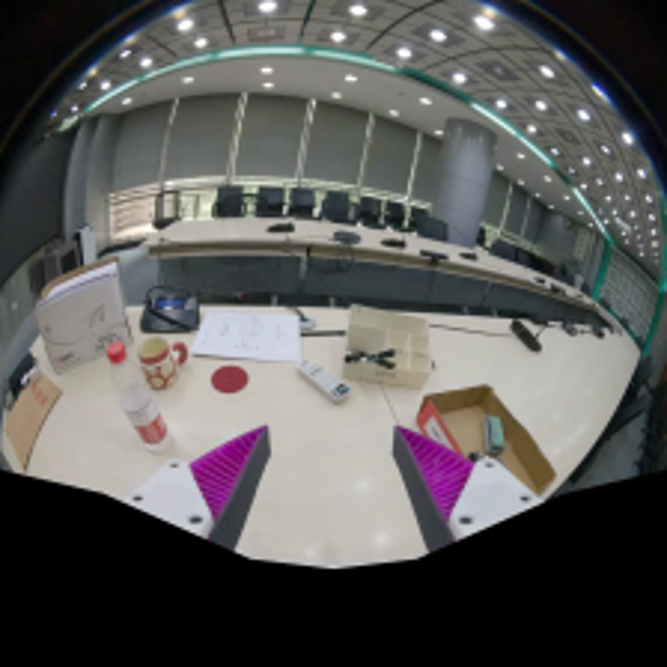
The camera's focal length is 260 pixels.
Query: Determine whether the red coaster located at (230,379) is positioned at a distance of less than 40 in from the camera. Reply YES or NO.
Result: YES
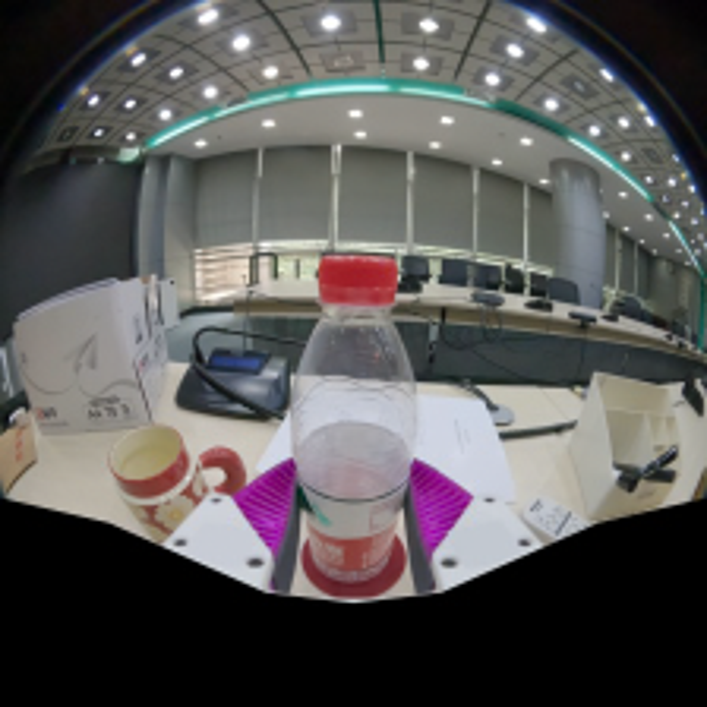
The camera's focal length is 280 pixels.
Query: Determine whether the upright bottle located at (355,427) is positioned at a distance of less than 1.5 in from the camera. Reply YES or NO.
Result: NO
